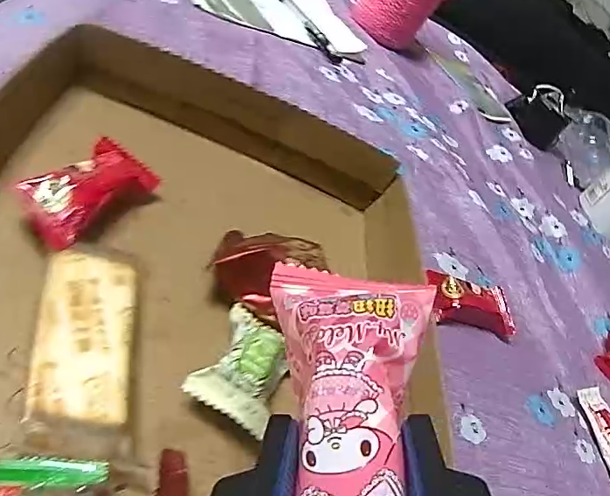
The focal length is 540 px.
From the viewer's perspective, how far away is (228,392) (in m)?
0.178

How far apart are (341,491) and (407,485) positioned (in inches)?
0.50

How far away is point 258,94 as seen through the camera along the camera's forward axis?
283mm

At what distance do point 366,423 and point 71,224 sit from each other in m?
0.139

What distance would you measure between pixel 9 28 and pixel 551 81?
1.604 m

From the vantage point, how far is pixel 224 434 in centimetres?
18.4

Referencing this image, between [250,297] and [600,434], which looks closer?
[250,297]

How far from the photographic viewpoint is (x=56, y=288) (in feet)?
0.570

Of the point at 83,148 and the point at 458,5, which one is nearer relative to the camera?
the point at 83,148

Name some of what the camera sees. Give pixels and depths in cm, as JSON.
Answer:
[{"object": "pink marshmallow packet", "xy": [352, 394], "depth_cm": 10.9}]

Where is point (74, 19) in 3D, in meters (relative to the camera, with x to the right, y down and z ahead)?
(-0.147, -0.146, 0.298)

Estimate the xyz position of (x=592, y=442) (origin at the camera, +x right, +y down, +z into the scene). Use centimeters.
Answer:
(18.8, 12.7, 30.2)

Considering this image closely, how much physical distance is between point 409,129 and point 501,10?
49.22 inches

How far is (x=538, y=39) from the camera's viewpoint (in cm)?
145.4

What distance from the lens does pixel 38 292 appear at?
0.182 metres

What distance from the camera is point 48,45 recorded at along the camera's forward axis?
0.222m

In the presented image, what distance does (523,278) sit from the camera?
380 mm

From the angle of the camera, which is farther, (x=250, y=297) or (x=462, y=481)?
(x=250, y=297)
